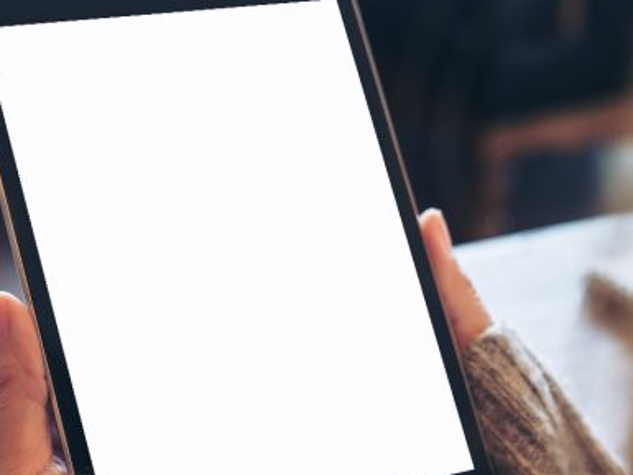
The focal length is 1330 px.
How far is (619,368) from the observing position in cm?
61

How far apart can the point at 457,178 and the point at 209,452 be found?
1416mm

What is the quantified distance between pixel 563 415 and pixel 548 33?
4.65 feet

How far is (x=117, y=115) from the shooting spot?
432 millimetres

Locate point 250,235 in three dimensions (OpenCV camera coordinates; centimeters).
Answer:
(-2, 0, 44)

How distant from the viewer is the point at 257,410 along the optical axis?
420 millimetres

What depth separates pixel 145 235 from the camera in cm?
42

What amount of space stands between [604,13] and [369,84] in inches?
57.1

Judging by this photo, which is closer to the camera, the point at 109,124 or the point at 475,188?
the point at 109,124

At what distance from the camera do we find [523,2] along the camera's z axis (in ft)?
5.94

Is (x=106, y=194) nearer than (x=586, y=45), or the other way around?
(x=106, y=194)

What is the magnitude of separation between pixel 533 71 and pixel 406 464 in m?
1.43

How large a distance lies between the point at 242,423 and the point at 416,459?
0.20 feet

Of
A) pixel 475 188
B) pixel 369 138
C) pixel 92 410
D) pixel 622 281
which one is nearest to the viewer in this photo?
pixel 92 410

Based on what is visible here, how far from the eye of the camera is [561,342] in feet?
2.20

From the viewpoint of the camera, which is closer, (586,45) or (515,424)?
(515,424)

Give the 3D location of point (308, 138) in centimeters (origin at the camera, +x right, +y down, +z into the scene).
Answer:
(0, -3, 46)

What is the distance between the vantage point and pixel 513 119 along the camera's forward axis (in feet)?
5.86

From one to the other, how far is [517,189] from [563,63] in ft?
1.09

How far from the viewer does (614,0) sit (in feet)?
6.10

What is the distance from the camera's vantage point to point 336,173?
1.51 feet

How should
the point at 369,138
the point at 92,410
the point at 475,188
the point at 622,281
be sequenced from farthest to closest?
1. the point at 475,188
2. the point at 622,281
3. the point at 369,138
4. the point at 92,410

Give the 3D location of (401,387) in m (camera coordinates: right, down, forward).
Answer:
(0.03, 0.05, 0.44)
